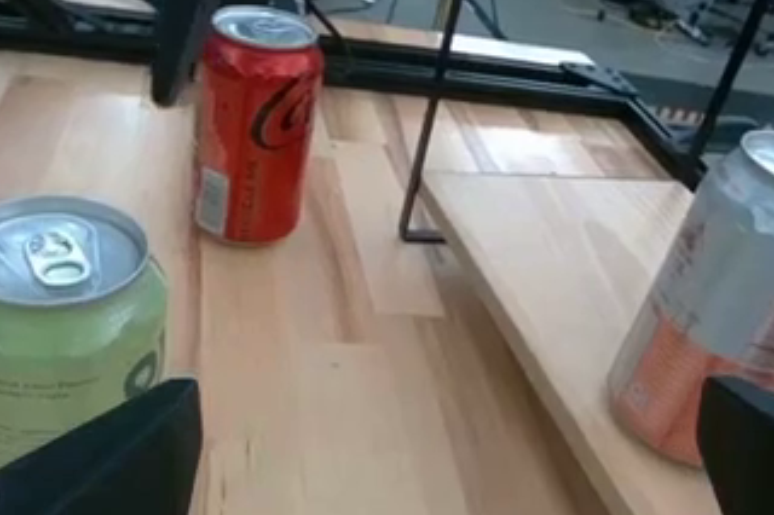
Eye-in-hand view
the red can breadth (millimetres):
61
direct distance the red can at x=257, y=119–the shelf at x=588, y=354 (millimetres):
203
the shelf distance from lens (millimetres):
361
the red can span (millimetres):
131
